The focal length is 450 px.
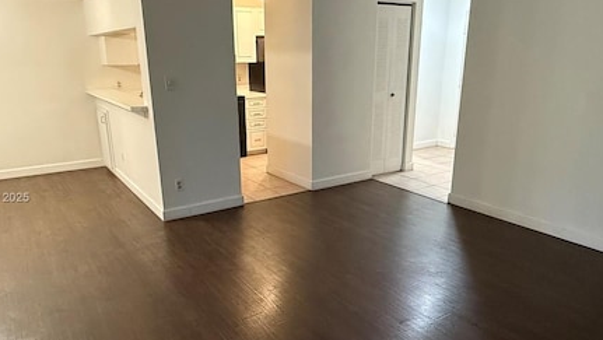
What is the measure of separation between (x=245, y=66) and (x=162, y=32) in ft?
11.5

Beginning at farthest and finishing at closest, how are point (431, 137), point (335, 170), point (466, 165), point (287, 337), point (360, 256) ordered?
point (431, 137), point (335, 170), point (466, 165), point (360, 256), point (287, 337)

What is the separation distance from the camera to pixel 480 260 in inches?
125

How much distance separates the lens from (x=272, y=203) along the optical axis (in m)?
4.45

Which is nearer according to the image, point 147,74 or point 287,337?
point 287,337

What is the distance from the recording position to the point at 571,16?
332 cm

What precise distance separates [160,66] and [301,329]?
2429 millimetres

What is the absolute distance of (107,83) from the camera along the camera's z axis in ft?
19.2

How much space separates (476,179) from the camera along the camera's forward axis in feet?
13.6

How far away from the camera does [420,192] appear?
4806 millimetres

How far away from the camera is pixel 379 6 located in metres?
4.82

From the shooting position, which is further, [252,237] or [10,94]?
[10,94]

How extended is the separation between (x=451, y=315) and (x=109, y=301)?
2010 millimetres

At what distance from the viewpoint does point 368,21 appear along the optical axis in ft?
15.6

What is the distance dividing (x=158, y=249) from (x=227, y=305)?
1.03 meters

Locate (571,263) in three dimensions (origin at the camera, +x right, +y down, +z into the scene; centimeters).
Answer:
(190, 66, 314)

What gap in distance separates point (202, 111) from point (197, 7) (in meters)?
0.84

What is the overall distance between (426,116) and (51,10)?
529 centimetres

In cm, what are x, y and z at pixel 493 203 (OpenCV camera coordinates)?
(172, 31, 405)

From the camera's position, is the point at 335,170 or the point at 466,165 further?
the point at 335,170

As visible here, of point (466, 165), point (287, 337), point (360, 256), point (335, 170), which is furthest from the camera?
point (335, 170)

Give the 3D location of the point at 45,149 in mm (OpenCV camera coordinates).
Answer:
(-3168, -254, 5557)

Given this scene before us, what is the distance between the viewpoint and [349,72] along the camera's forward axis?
478cm
